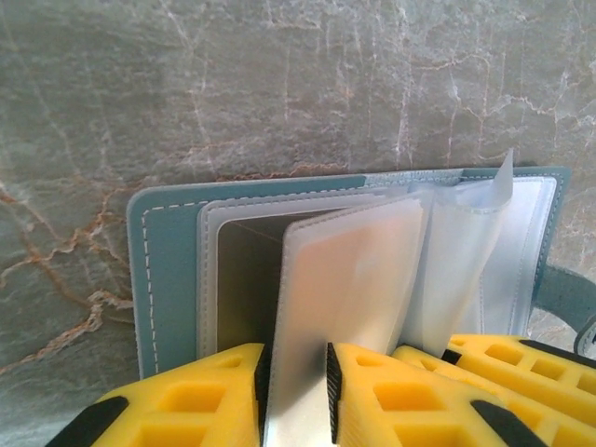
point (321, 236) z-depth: 4 inches
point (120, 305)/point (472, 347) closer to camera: point (120, 305)
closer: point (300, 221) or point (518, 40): point (300, 221)
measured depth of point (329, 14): 3 inches
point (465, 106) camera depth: 4 inches
